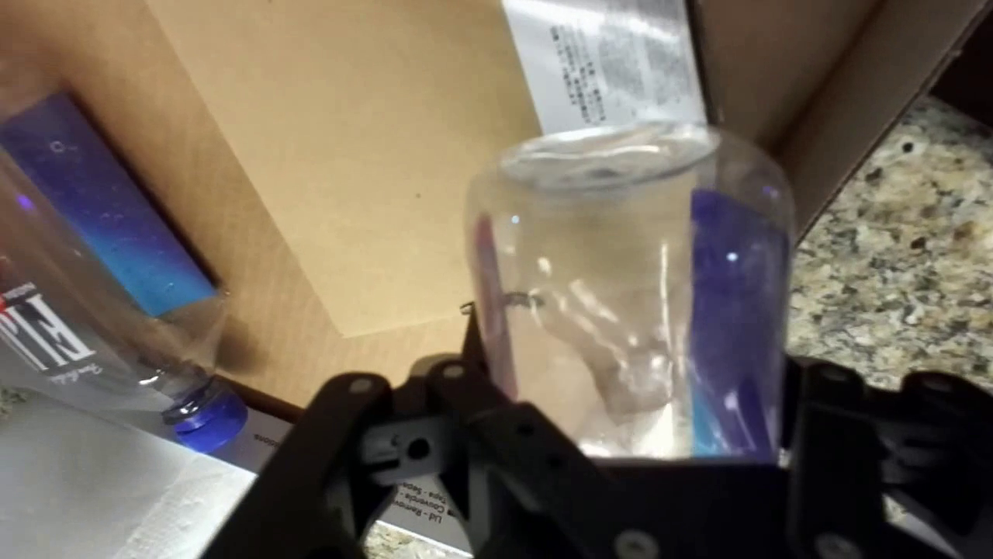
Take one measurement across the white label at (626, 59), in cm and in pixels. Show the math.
Actual size: about 5.2 cm
Edges: (522, 67), (695, 54)
Apparent size = sqrt((695 - 522)^2 + (67 - 54)^2) = 173 px
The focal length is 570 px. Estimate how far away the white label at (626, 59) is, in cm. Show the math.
Distance from the camera = focal length * actual size / apparent size = 570 * 5.2 / 173 = 17.1 cm
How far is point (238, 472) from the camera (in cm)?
29.4
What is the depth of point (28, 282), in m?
0.21
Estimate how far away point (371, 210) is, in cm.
21.2
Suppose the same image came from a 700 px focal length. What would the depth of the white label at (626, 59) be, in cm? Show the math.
Distance from the camera = focal length * actual size / apparent size = 700 * 5.2 / 173 = 21.0 cm
